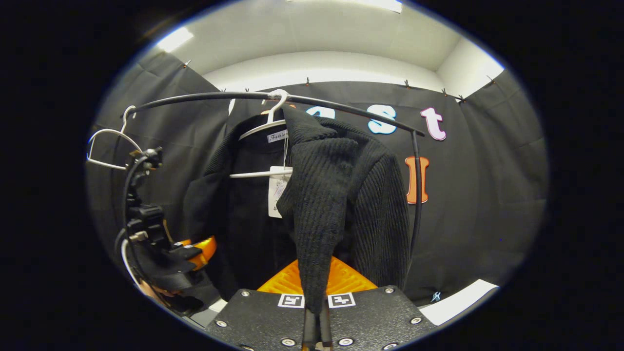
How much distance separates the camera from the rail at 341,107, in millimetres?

~311 millimetres

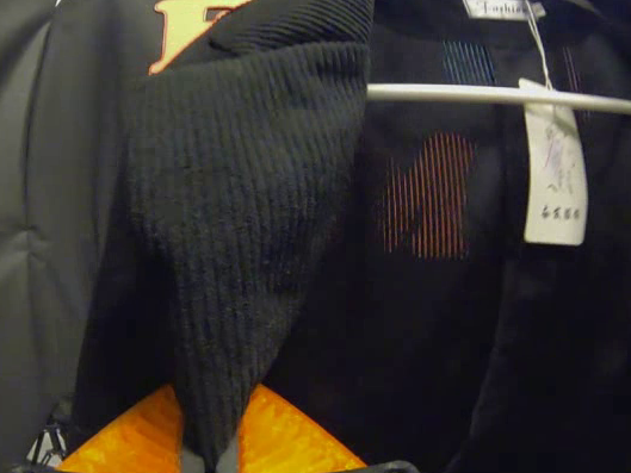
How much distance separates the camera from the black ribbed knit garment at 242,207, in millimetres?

~105 millimetres

